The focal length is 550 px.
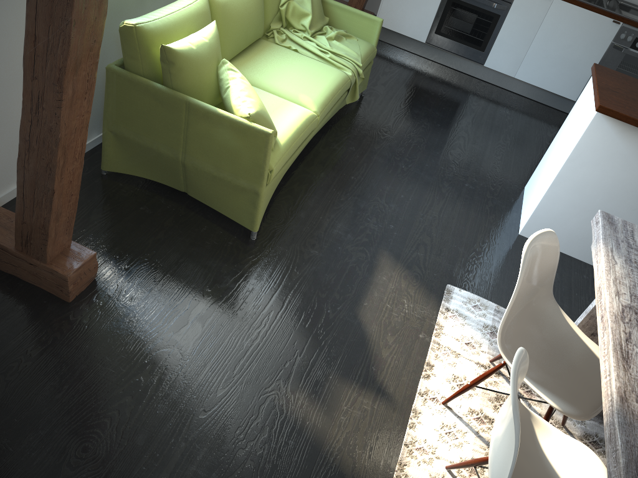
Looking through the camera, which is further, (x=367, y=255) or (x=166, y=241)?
(x=367, y=255)

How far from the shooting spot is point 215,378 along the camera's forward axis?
2.14m

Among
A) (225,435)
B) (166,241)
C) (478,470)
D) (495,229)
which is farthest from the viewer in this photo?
(495,229)

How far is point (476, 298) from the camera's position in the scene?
2.84 meters

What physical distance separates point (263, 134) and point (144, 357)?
41.6 inches

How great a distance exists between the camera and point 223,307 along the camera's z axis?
7.91 ft

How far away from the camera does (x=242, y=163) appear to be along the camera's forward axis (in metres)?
2.56

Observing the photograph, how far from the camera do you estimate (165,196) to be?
2.87 meters

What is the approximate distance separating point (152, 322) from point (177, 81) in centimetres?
108

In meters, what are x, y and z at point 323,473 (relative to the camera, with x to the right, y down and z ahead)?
(0.01, 0.83, 1.96)

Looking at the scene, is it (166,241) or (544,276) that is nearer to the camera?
(544,276)

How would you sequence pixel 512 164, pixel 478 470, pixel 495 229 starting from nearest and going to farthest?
1. pixel 478 470
2. pixel 495 229
3. pixel 512 164

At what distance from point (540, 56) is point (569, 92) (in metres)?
0.43

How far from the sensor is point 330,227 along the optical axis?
302cm

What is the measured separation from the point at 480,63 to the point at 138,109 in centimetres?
363

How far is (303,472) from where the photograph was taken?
194cm

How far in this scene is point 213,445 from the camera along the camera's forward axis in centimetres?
194

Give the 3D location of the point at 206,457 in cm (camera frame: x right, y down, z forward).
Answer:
(-39, 75, 190)

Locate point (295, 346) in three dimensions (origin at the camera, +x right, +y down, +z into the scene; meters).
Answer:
(-0.10, 0.46, 2.35)

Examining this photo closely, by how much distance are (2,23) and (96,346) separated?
4.26ft

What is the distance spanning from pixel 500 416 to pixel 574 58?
4224 mm

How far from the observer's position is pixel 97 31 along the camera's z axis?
162 centimetres

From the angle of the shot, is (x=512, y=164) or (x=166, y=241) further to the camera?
(x=512, y=164)
